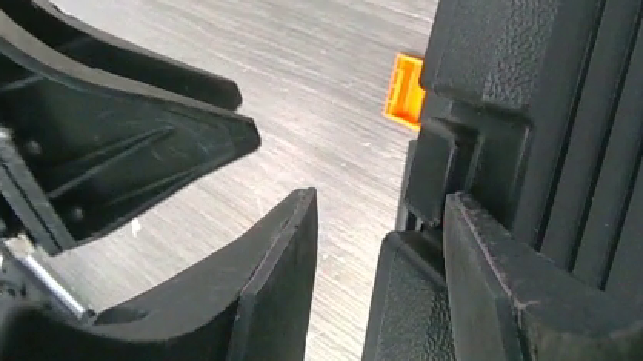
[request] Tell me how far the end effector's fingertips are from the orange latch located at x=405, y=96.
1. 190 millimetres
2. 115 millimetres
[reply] 1
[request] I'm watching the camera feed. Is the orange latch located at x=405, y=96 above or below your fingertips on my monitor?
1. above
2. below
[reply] 1
